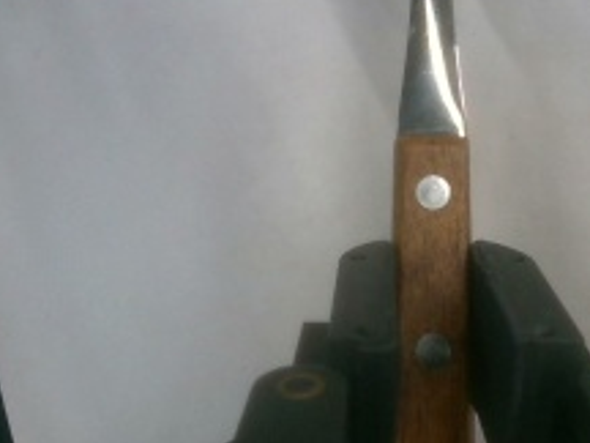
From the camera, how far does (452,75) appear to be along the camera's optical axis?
9.5 cm

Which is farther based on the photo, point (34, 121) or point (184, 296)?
point (34, 121)

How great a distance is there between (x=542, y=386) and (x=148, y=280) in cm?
11.5

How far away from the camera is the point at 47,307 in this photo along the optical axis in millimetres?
162

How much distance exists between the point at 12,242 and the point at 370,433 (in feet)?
0.44

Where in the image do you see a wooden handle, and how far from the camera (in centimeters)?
(432, 332), 8.3 centimeters

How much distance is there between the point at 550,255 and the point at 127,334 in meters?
0.11

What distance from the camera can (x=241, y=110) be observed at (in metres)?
0.16

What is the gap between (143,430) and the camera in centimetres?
14.6

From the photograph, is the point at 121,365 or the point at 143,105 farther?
the point at 143,105

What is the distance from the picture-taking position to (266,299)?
148 millimetres

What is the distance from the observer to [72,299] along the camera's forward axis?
0.16 metres

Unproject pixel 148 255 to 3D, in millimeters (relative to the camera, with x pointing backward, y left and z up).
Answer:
(-159, 37, -9)

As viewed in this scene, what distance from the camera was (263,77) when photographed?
0.544ft

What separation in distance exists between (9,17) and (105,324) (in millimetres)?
100

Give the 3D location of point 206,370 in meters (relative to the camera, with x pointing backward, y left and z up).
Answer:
(-0.147, 0.021, -0.036)

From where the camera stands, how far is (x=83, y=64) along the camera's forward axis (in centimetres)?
18.1
